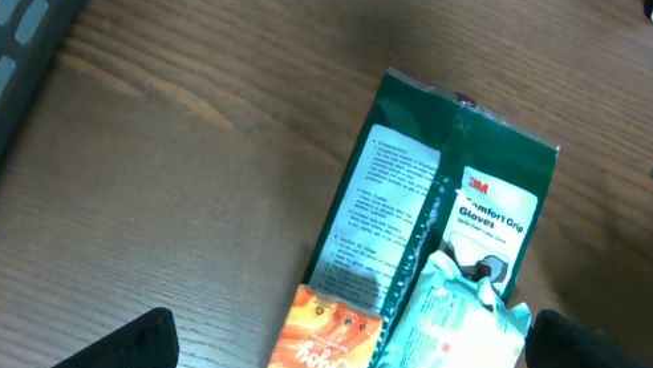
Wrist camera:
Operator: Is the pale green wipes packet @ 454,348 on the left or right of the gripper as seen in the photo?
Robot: Right
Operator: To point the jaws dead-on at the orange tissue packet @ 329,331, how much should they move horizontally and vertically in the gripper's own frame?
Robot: 1.0 centimetres left and 10.5 centimetres down
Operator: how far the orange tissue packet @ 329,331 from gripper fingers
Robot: Approximately 14.9 centimetres
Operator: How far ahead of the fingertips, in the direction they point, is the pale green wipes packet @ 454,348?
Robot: Approximately 10.9 centimetres
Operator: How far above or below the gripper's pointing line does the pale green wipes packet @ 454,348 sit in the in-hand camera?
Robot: 12.3 centimetres down
